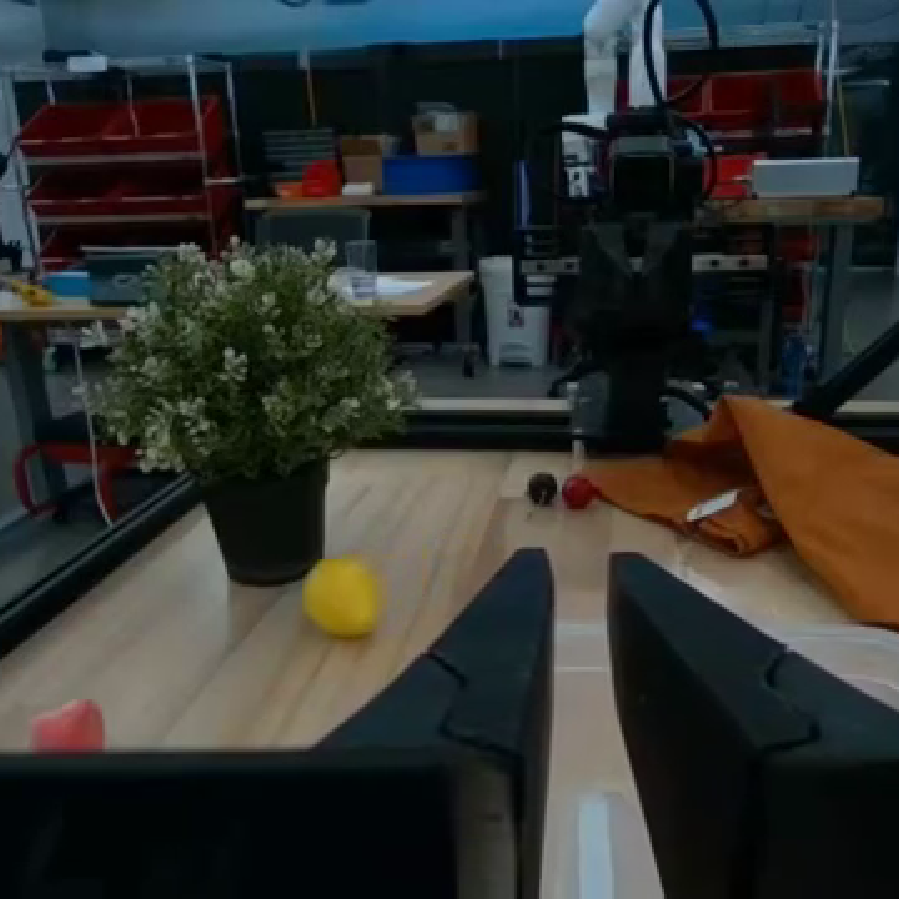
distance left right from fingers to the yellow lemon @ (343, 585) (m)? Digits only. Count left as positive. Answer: 0.105
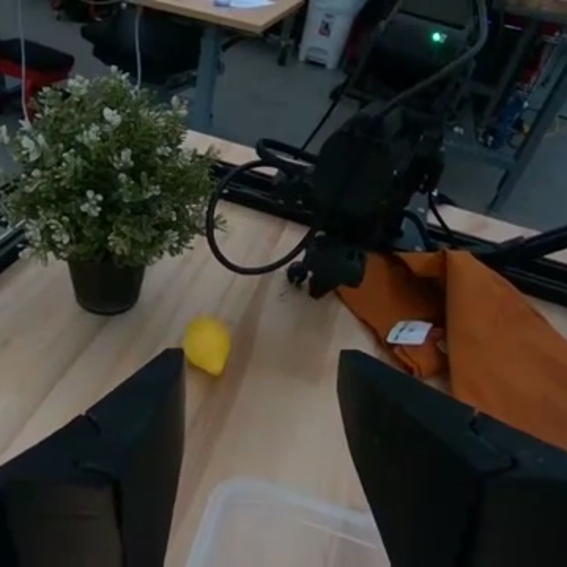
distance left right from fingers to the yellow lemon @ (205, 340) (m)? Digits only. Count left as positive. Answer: 0.023
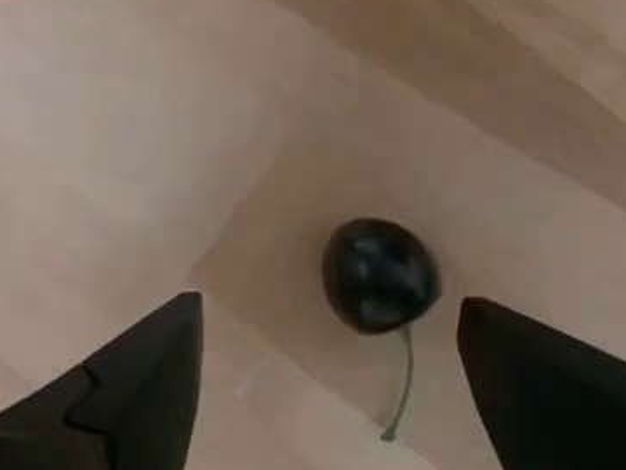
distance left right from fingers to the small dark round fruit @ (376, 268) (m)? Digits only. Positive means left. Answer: -0.012
